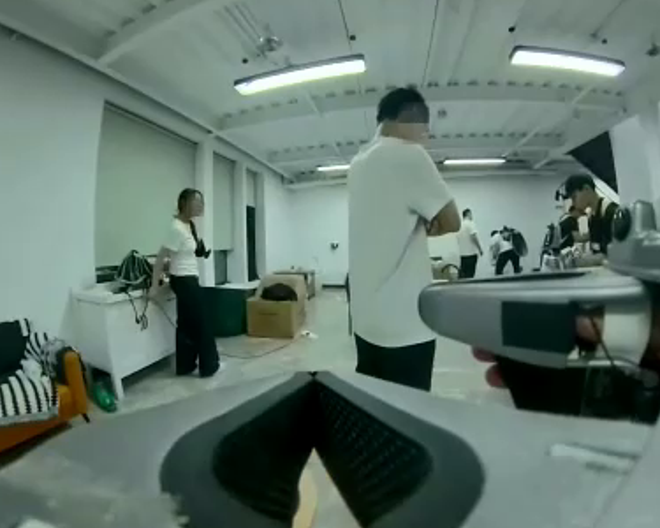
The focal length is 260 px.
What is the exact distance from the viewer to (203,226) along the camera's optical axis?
386.6cm

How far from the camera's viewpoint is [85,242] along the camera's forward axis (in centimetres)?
191.6

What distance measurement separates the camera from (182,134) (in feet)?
10.349

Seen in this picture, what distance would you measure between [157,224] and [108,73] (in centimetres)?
189.9

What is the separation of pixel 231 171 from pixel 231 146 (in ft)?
1.762

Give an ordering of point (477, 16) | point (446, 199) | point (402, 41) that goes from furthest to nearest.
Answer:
point (402, 41)
point (477, 16)
point (446, 199)

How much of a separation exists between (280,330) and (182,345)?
1399 millimetres

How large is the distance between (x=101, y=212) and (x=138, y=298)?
114.8cm

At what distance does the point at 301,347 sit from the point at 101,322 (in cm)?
211.7

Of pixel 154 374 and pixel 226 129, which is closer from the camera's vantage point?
pixel 154 374

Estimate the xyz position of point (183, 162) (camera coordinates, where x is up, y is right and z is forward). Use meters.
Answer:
(1.494, -2.178, 3.443)

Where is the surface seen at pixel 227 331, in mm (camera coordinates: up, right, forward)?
(-945, -1373, 3440)

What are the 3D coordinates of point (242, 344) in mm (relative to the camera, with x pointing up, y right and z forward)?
(-1023, -1087, 3189)

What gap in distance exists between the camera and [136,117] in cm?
243.0

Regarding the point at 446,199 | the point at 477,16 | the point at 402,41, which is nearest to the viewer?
the point at 446,199

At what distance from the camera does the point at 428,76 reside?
276.3 cm

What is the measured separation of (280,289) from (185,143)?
2.643 metres

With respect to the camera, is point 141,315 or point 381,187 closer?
point 381,187

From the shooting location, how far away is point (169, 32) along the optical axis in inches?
65.44

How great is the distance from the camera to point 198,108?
3.083 m

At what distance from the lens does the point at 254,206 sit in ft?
18.109

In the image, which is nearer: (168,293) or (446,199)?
(446,199)

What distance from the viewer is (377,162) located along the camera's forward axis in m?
0.972
